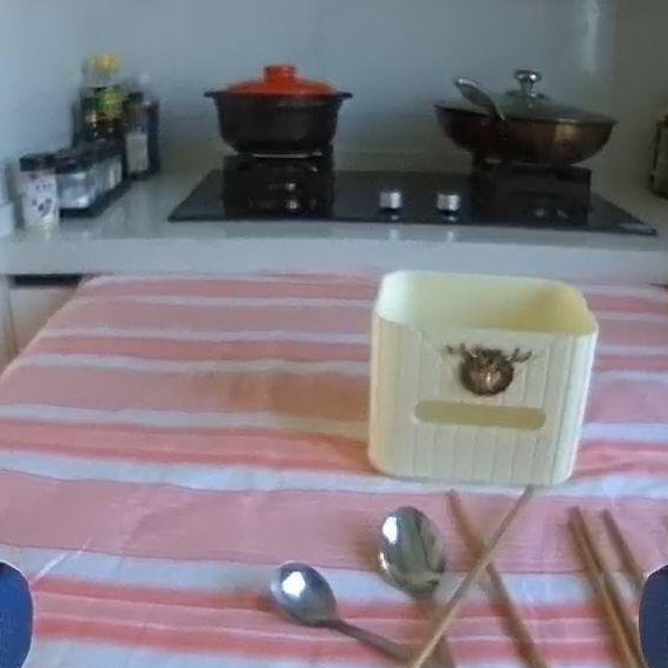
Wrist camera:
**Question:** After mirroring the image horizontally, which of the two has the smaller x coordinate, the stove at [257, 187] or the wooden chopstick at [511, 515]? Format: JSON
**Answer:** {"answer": "the wooden chopstick"}

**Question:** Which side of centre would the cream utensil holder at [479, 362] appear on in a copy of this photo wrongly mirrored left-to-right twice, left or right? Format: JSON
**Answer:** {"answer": "right"}

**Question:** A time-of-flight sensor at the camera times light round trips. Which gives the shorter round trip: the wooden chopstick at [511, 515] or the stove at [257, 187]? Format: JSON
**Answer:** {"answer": "the wooden chopstick"}

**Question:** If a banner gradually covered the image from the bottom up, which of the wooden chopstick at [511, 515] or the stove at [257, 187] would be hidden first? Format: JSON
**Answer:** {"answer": "the wooden chopstick"}

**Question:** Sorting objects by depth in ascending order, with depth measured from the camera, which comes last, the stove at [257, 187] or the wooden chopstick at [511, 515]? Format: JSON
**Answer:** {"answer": "the stove"}

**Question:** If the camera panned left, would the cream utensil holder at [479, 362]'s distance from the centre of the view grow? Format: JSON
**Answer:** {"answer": "yes"}

